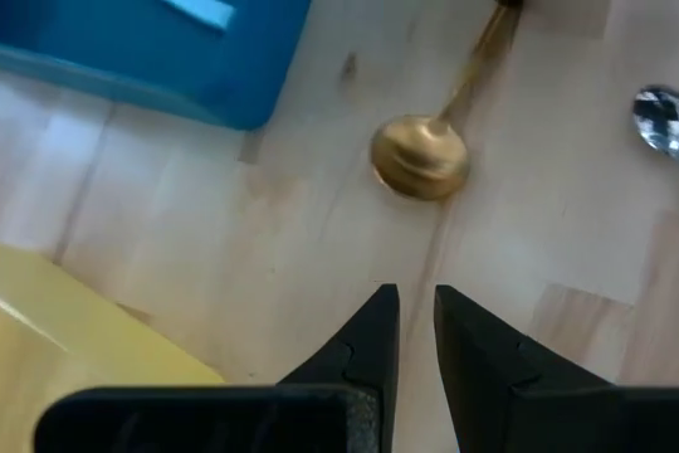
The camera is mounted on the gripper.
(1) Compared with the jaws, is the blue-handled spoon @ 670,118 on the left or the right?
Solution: Right.
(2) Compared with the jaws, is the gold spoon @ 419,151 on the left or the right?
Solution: Right.
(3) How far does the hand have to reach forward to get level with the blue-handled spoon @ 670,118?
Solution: 4.2 inches.
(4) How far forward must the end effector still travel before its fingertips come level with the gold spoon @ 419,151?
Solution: 4.7 inches.
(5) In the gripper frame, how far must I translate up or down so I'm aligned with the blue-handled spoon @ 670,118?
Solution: Up: 1.5 inches.
